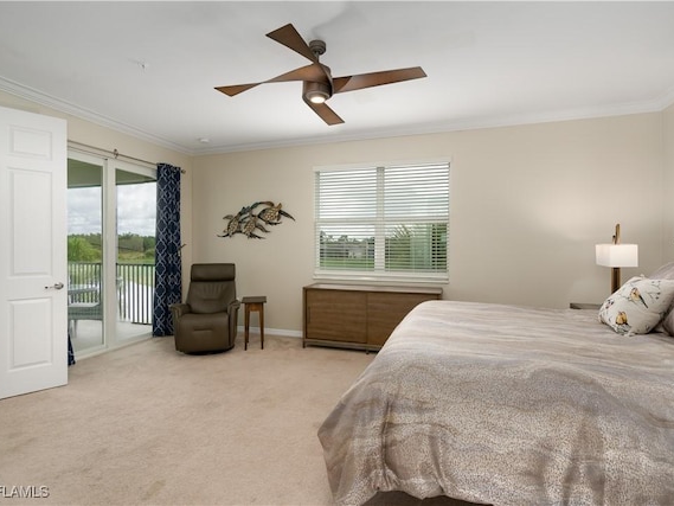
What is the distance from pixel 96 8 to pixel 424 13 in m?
1.99

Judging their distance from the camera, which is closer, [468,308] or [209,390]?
[468,308]

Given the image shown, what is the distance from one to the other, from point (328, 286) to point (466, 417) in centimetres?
329

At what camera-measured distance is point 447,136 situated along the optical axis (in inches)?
168

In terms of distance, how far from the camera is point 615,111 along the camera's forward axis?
11.8ft

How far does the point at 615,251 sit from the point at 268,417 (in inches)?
126

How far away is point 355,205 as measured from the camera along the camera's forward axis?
4772mm

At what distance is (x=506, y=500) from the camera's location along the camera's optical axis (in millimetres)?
1294

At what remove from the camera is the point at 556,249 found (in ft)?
12.7

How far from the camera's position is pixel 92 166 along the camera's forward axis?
4.22 metres

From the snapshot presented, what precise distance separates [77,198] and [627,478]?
5.07 meters

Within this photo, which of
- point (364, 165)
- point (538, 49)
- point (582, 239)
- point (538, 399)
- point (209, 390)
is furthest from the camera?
point (364, 165)

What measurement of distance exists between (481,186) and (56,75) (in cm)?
425

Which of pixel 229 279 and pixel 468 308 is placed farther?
pixel 229 279

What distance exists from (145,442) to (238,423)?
58 cm

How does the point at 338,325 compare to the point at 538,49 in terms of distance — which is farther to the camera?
the point at 338,325

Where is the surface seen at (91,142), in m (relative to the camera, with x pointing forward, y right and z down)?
(4.03, -2.70, -1.22)

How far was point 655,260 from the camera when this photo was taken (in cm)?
354

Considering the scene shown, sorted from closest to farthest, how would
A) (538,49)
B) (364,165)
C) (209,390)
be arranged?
1. (538,49)
2. (209,390)
3. (364,165)

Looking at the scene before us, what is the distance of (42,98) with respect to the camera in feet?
11.5

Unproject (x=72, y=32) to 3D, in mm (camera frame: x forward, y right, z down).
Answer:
(2465, -1779, -1486)

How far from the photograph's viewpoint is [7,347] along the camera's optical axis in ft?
9.87

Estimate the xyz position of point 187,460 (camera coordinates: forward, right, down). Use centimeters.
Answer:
(212, -87, 121)
